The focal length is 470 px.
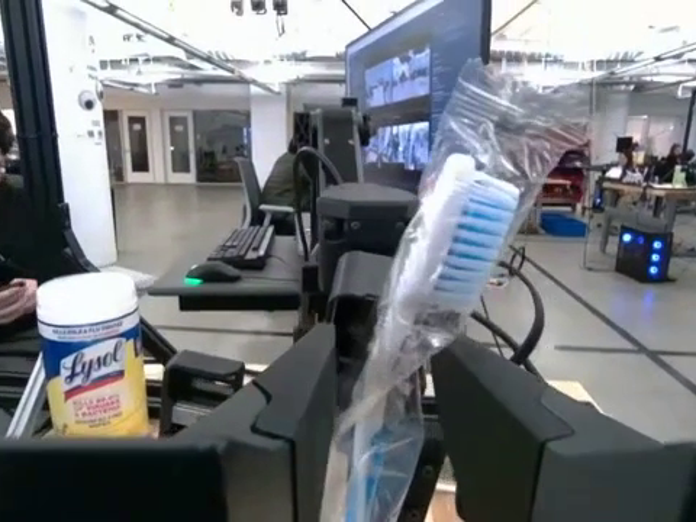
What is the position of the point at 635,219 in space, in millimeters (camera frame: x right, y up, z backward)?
(2795, 401, -4597)

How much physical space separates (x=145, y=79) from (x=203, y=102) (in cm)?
67.2

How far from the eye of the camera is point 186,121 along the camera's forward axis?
5.36m

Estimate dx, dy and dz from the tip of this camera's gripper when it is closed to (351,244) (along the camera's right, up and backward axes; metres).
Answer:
(-0.007, 0.028, -0.162)

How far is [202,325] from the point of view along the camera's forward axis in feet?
10.61

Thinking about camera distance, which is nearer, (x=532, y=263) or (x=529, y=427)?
(x=529, y=427)

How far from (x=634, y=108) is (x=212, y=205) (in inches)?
194.11

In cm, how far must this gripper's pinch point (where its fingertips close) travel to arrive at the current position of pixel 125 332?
51.3

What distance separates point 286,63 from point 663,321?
14.435 ft

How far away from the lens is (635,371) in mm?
2645

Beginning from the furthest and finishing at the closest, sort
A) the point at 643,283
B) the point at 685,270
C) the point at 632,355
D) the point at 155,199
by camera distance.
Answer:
the point at 155,199 > the point at 685,270 > the point at 643,283 > the point at 632,355

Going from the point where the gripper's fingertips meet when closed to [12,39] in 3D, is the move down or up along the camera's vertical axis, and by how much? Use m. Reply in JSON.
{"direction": "up", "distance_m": 0.277}

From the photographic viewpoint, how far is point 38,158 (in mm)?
574

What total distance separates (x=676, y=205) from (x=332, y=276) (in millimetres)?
5310

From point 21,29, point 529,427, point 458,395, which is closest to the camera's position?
point 529,427

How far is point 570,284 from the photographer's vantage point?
416.8cm

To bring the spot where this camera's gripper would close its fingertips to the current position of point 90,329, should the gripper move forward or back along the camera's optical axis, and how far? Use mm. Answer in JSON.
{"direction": "forward", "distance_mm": 405}

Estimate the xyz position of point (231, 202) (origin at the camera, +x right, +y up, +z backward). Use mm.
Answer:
(-1273, 640, -5112)

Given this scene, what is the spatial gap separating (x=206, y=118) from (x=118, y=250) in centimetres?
208.2

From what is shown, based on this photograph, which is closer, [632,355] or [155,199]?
[632,355]

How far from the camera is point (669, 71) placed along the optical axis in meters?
5.22

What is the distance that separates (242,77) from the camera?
5.22 metres

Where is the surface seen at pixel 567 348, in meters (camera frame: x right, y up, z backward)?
(1.365, -0.545, -2.940)

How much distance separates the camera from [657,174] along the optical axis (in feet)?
15.99

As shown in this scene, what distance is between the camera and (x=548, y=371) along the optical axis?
2.63m

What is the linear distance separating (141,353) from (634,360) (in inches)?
117.10

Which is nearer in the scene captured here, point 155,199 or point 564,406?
point 564,406
